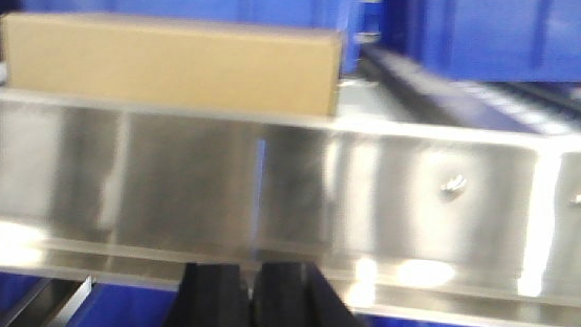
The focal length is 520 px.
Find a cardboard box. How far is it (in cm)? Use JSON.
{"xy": [173, 62], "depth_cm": 32.7}
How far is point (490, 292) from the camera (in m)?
0.262
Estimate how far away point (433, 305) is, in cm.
25.8
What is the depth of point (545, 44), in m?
0.588
